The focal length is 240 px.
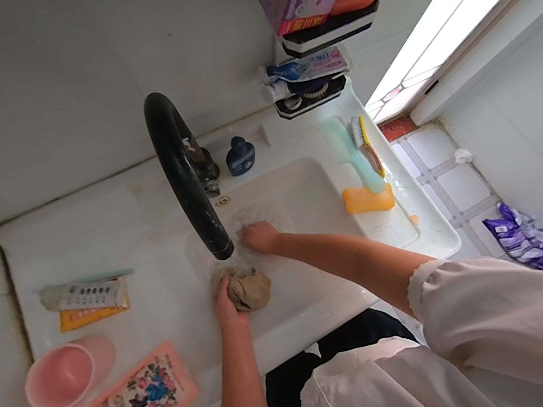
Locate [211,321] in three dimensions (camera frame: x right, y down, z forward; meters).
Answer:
(-0.130, 0.255, 0.509)

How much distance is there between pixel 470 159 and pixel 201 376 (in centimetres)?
190.5

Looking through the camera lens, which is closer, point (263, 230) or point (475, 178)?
point (263, 230)

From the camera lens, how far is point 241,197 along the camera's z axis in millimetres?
594

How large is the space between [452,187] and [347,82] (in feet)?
4.374

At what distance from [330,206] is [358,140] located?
165mm

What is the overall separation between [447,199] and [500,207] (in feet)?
1.053

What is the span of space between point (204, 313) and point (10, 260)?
0.370 meters

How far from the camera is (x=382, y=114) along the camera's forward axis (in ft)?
5.392

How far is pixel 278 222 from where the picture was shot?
598 millimetres

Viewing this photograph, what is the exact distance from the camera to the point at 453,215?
1.447m

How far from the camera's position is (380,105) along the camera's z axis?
47.66 inches

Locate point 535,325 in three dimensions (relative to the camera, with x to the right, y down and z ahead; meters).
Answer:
(0.154, 0.071, 0.138)

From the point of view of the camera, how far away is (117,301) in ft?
1.385

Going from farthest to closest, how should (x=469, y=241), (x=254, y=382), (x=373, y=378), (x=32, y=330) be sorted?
(x=469, y=241) → (x=32, y=330) → (x=254, y=382) → (x=373, y=378)

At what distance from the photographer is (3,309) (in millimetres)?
402

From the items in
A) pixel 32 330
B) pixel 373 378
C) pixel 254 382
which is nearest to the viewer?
pixel 373 378

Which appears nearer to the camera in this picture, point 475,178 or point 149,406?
point 149,406

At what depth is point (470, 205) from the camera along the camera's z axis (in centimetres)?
145.7

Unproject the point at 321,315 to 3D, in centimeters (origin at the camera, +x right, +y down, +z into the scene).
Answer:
(9.8, 22.0, 46.5)

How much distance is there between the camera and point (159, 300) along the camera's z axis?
0.465m

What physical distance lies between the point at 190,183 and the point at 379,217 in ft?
1.493

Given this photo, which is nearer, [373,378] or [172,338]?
[373,378]
